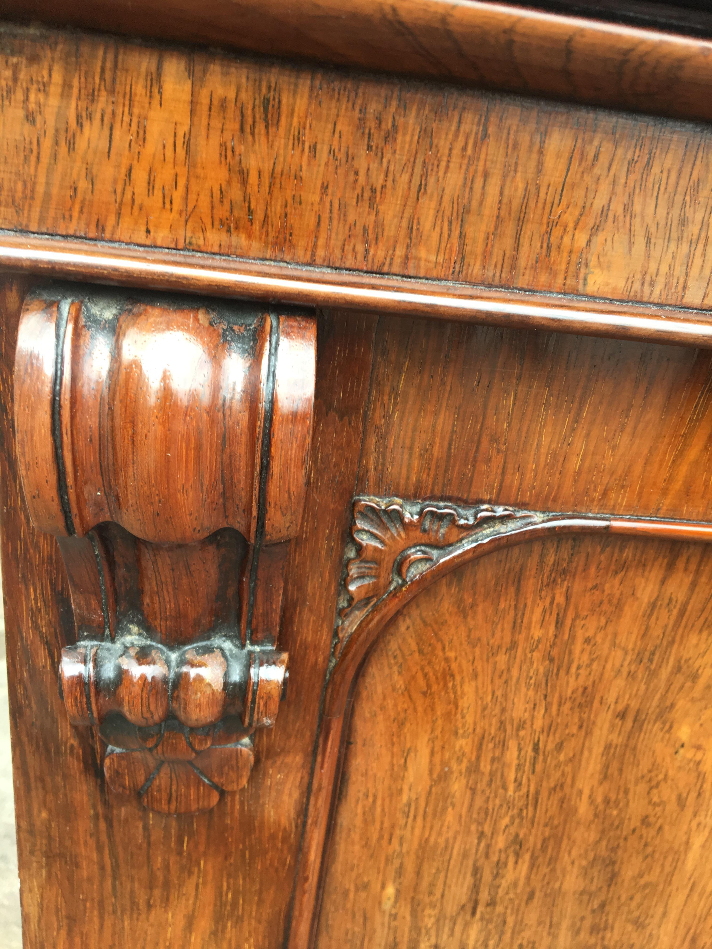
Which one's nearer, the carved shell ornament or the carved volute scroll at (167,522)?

the carved volute scroll

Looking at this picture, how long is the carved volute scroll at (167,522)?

Approximately 0.133 m.

